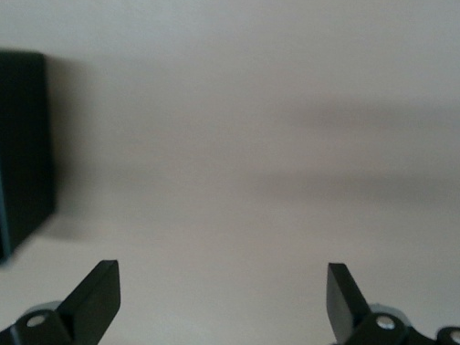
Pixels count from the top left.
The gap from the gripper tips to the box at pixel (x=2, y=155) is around 0.311 meters.
